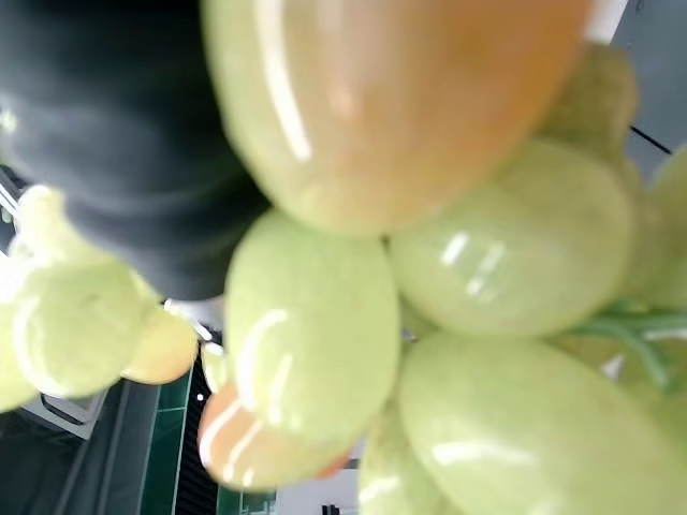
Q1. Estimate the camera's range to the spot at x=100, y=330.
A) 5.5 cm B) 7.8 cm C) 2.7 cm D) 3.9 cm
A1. B)

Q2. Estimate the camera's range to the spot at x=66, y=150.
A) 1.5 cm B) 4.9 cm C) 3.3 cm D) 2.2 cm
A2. B)

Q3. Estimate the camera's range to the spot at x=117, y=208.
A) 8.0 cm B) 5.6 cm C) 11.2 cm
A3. B)

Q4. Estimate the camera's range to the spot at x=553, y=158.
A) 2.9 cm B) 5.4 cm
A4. B)

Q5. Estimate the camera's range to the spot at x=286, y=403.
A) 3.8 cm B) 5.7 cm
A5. B)

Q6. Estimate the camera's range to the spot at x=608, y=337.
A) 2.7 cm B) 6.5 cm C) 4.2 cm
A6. B)

